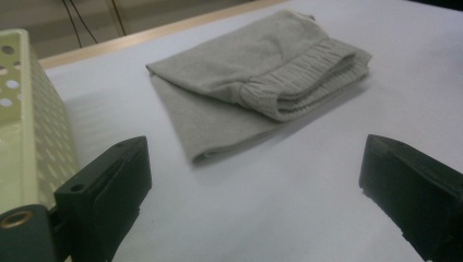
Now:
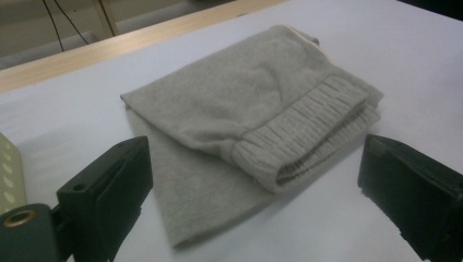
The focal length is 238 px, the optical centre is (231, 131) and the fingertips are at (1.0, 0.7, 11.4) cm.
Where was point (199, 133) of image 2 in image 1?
[213, 83]
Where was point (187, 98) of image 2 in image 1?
[202, 64]
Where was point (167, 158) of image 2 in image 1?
[186, 103]
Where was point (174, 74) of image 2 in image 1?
[191, 49]
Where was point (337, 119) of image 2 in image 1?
[329, 66]
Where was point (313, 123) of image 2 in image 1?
[309, 71]
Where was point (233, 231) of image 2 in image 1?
[242, 152]
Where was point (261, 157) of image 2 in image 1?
[264, 88]
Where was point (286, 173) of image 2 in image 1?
[286, 105]
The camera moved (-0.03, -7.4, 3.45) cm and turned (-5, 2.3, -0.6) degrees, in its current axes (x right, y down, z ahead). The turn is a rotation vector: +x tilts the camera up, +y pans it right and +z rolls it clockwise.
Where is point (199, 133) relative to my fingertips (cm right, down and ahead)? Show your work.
Match in image 1: (213, 83)
Lens distortion: small
Without the rotation = (213, 83) rotated by (5, -2.3, 0.6) degrees = (203, 60)
Shift in y = 60 - 133 = -73 px
Pixels from centre = 60 - 131 = -71 px
Depth = (focal length × move down - pixels from centre × move ahead) / shift = (238 × (-7.4) - (-71) × 3.45) / (-73) = (-1761.2 - (-244.95)) / (-73) = -1516.25 / (-73) = 20.8 cm
Right of the camera = (x - centre x) × depth / focal length = (199 - 231) × 20.8 / 238 = -2.8 cm
Down from the camera = (y - centre y) × depth / focal length = (133 - 131) × 20.8 / 238 = 0.2 cm
From the fingertips = (right, down, depth) - fingertips = (-2.8, 0.2, 20.8) - (1.0, 0.7, 11.4) = (-3.8, -0.5, 9.4) cm
Between the fingers? no
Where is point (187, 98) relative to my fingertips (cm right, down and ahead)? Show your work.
Match in image 1: (202, 64)
Lens distortion: small
Without the rotation = (202, 64) rotated by (5, -2.3, 0.6) degrees = (192, 40)
Shift in y = 40 - 98 = -58 px
Pixels from centre = 40 - 131 = -91 px
Depth = (focal length × move down - pixels from centre × move ahead) / shift = (238 × (-7.4) - (-91) × 3.45) / (-58) = (-1761.2 - (-313.95)) / (-58) = -1447.25 / (-58) = 25.0 cm
Right of the camera = (x - centre x) × depth / focal length = (187 - 231) × 25.0 / 238 = -4.6 cm
Down from the camera = (y - centre y) × depth / focal length = (98 - 131) × 25.0 / 238 = -3.5 cm
From the fingertips = (right, down, depth) - fingertips = (-4.6, -3.5, 25.0) - (1.0, 0.7, 11.4) = (-5.6, -4.2, 13.6) cm
Between the fingers? no
